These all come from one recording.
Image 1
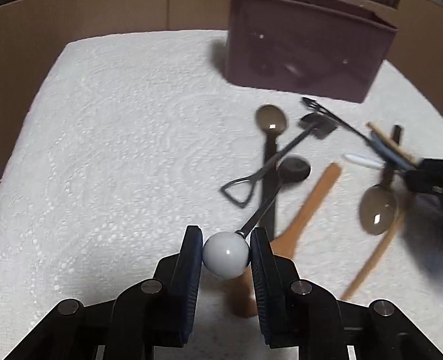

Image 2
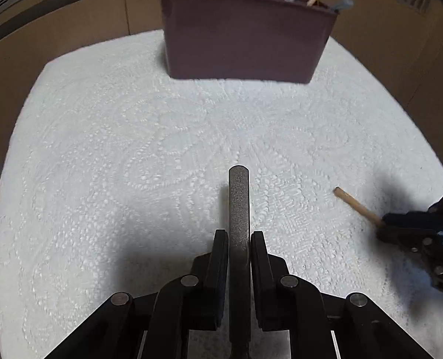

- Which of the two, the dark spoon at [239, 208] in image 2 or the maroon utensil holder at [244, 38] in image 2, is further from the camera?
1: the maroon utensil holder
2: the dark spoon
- 1
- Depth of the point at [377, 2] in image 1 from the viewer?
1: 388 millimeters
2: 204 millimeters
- 1
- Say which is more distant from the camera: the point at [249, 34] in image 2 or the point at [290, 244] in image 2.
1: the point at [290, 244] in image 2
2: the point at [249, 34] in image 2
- 2
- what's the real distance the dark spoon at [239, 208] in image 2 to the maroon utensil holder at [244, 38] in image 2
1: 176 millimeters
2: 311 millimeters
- 1
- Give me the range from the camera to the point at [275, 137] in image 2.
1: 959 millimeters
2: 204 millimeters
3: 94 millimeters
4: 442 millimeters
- 2
